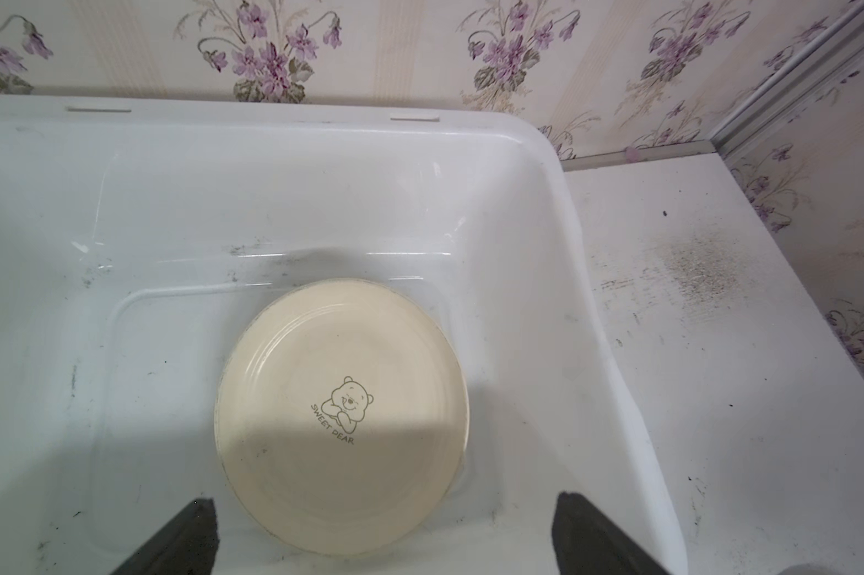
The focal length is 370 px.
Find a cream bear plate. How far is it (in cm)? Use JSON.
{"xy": [343, 421], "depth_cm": 26.8}
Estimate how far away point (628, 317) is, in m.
0.416
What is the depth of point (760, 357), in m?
0.426
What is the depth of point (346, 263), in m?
0.377
